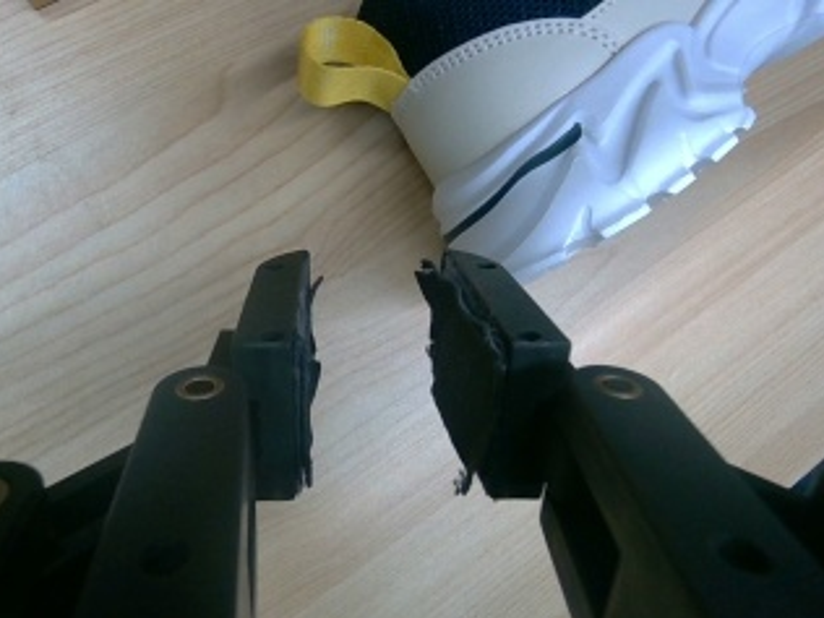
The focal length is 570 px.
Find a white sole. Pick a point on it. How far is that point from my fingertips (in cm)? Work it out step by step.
Where the fingertips would meet: pixel (361, 288), depth ~ 10.8 cm
White sole: pixel (655, 116), depth ~ 14.8 cm
Forward = object depth - fingertip depth = 14.8 - 10.8 = 4.0 cm
Right of the fingertips ~ 7.9 cm
Down from the fingertips ~ -4.7 cm
Distance = sqrt(forward**2 + right**2 + down**2) = sqrt(4.0**2 + 7.9**2 + (-4.7)**2) = 10.0 cm
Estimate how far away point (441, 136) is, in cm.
16.7
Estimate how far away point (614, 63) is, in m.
0.148
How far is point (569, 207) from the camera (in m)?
0.153
